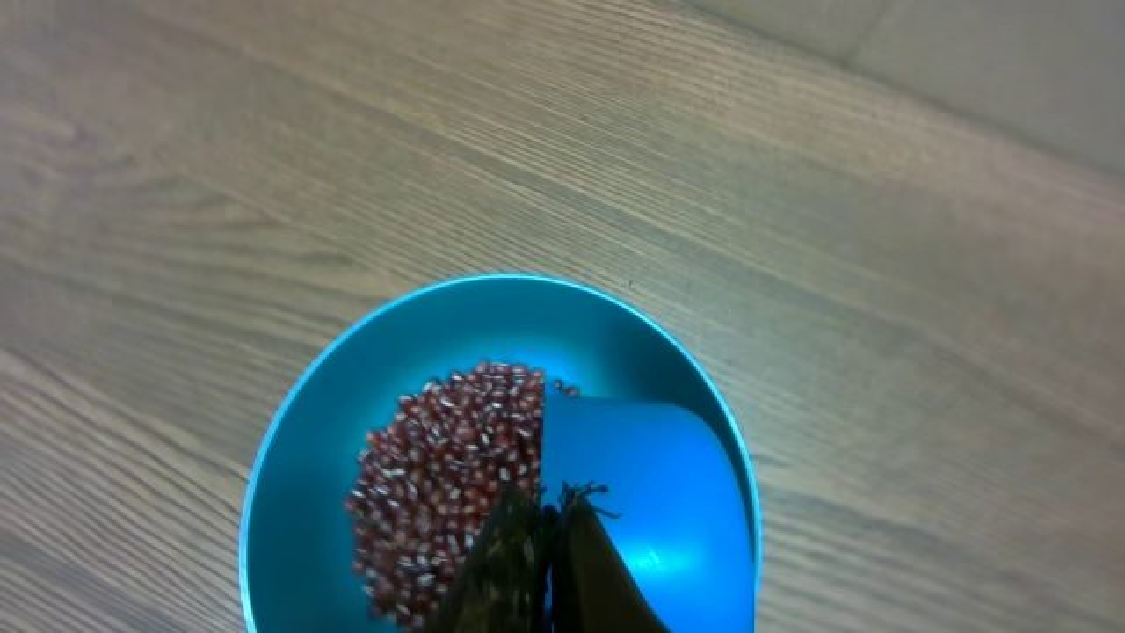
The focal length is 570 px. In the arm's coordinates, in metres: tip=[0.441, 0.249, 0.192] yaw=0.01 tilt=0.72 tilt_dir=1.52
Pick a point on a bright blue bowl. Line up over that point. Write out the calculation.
Bright blue bowl: pixel (545, 322)
Going straight down, the gripper lands at: (535, 497)
Offset right in the image: about 0.002 m
Offset up in the image: about 0.069 m
Image right, in the arm's axes = (cos(yaw), sin(yaw)) = (cos(0.01), sin(0.01)) = (1.000, 0.010)
Image up, in the arm's axes = (-sin(yaw), cos(yaw)) = (-0.010, 1.000)
Move = offset right * image right + offset up * image up = 0.002 * (1.000, 0.010) + 0.069 * (-0.010, 1.000) = (0.001, 0.069) m
New position = tip + move = (0.441, 0.249) + (0.001, 0.069) = (0.442, 0.318) m
Length of the move = sqrt(0.001^2 + 0.069^2) = 0.069 m
Lined up already (within 0.02 m)? 0.069 >= 0.02, so no
